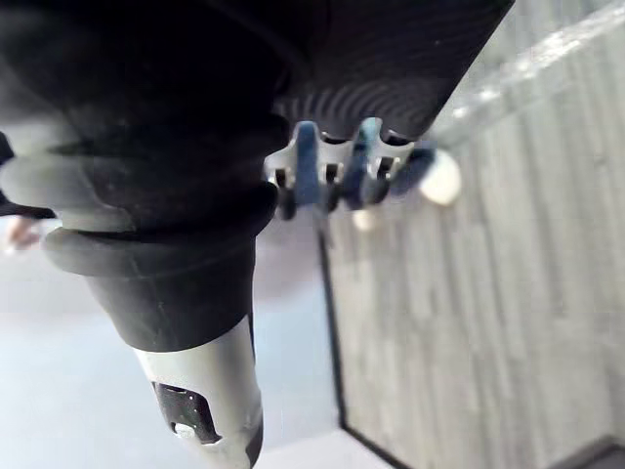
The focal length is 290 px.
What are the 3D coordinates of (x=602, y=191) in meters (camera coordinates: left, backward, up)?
(-0.562, -0.557, 0.105)

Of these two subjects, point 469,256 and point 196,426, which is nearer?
point 196,426

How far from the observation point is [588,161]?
1.881 feet

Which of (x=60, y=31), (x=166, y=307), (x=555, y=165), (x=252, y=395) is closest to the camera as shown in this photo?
(x=60, y=31)

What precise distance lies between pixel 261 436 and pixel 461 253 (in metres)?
0.876

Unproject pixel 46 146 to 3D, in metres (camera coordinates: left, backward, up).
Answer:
(0.038, -0.043, 0.015)

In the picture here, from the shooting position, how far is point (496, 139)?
73.3 cm

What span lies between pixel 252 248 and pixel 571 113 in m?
0.804

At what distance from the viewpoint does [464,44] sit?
6.2cm

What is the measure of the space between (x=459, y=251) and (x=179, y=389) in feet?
2.971

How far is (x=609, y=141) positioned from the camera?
0.541m

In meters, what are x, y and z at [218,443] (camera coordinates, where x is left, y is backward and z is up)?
(0.024, -0.083, -0.055)

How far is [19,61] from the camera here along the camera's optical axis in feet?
0.114

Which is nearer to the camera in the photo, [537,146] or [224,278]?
[224,278]

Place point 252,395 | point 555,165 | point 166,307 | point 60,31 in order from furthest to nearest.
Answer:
1. point 555,165
2. point 252,395
3. point 166,307
4. point 60,31

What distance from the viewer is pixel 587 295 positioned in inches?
23.29

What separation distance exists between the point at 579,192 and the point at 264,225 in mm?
771

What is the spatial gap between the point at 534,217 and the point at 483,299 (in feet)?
0.796

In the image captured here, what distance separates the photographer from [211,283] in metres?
0.061

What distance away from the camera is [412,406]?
1.063 metres

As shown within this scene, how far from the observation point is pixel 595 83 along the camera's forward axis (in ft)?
1.810

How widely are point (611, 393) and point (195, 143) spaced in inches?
33.57

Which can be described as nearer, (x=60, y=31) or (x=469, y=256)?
(x=60, y=31)
